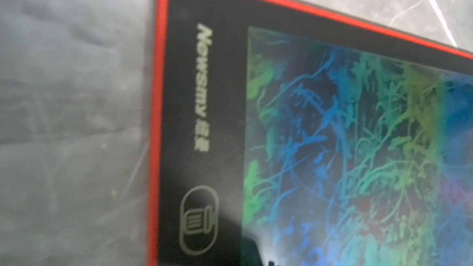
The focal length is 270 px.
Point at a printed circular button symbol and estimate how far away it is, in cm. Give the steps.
Location: (199, 205)
Edges: (198, 255), (200, 185)
Apparent size = sqrt((200 - 198)^2 + (255 - 185)^2) = 70 px
True size: about 2.1 cm
Distance from the camera = focal length * true size / apparent size = 270 * 2.1 / 70 = 8.1 cm
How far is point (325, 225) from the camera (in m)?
0.109
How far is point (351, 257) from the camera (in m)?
0.117
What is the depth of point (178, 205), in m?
0.081
